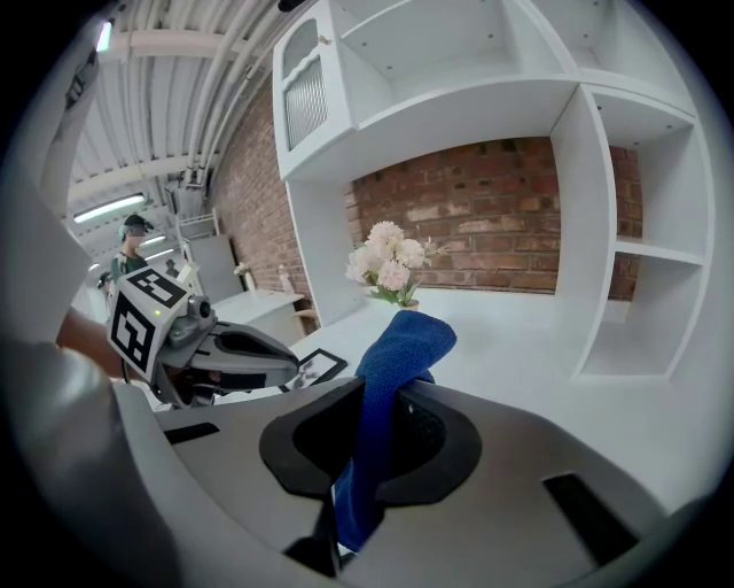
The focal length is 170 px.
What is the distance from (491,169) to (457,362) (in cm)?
54.0

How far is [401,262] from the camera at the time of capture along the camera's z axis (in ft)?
0.78

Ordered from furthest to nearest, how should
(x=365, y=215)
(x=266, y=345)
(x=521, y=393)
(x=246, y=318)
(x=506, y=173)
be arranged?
(x=246, y=318)
(x=365, y=215)
(x=506, y=173)
(x=521, y=393)
(x=266, y=345)

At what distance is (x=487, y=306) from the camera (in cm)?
47.5

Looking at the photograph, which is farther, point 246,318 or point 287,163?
point 246,318

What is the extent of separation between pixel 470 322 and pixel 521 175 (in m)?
0.46

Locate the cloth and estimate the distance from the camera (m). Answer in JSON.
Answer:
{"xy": [389, 385], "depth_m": 0.088}

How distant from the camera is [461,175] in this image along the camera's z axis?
1.455 ft

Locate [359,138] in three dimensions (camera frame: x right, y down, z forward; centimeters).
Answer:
(-3.5, -33.3, 30.3)

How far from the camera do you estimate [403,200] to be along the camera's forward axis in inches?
22.81

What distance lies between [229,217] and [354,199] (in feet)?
6.83

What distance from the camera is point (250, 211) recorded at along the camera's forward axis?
4.241 ft

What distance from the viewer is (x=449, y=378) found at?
306 millimetres

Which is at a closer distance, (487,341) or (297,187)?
(487,341)

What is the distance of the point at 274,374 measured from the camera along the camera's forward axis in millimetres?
144

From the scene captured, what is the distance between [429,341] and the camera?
10.9cm

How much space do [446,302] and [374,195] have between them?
0.49 meters

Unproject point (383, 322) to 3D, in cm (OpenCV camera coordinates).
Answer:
(2.6, 10.0, 57.2)
